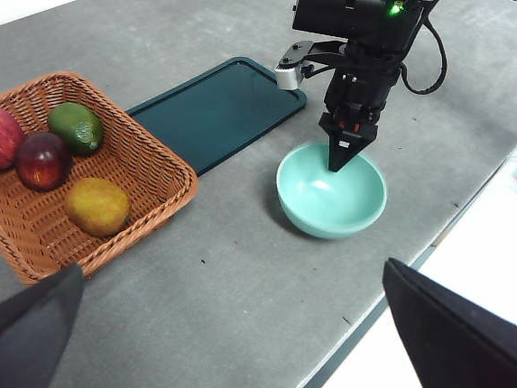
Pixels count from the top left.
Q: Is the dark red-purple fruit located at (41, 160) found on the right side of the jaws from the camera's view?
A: no
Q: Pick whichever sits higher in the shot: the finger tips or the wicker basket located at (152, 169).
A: the wicker basket located at (152, 169)
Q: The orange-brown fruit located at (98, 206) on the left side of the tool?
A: yes
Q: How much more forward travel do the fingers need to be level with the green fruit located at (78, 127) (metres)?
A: roughly 0.380 meters
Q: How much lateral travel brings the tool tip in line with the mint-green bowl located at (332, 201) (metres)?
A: 0.117 meters right
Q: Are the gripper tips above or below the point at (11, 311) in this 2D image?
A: above
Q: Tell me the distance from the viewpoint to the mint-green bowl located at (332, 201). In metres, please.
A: roughly 0.499 meters
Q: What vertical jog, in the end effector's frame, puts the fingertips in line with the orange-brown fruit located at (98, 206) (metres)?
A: 0.110 meters down
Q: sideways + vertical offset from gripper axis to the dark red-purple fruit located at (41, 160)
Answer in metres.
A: 0.216 meters left, then 0.075 meters down
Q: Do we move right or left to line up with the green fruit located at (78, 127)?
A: left
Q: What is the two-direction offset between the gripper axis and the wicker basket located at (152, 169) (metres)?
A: 0.100 meters left, then 0.093 meters down
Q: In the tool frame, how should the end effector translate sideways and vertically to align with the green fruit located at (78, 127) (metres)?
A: 0.191 meters left, then 0.051 meters down
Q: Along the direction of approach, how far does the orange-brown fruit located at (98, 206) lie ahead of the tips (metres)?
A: roughly 0.282 meters
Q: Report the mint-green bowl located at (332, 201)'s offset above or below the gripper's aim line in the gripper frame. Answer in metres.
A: 0.136 meters down
